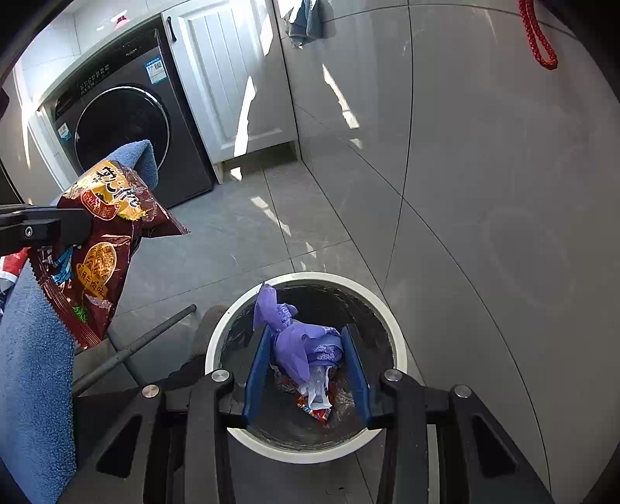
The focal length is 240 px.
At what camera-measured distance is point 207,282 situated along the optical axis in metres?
0.700

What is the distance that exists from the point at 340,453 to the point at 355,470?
0.304 metres

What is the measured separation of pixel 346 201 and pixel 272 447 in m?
0.609

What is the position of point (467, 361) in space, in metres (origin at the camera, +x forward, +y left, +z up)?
(0.282, -0.245, -0.138)

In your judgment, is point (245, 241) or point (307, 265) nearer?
point (307, 265)

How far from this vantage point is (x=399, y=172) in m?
0.334

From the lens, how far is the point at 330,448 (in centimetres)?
20.9

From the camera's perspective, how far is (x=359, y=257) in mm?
678

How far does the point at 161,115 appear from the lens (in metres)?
0.636

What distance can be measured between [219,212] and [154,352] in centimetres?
58.5

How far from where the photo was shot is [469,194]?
0.674ft

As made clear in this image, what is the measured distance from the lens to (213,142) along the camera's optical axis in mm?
856

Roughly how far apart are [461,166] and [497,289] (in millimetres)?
140

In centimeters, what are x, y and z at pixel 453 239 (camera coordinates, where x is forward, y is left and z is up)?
(26.1, -18.9, 4.0)

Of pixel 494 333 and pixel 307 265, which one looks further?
pixel 307 265

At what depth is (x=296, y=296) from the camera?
0.354 meters

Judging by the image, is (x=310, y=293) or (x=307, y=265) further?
(x=307, y=265)

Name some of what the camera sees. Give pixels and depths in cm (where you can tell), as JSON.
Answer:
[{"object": "washing machine", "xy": [124, 128], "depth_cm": 60.3}, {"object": "white cabinet", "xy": [232, 78], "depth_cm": 65.8}, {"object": "grey tiled wall", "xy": [484, 193], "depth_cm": 18.1}, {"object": "bag", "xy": [101, 248]}]
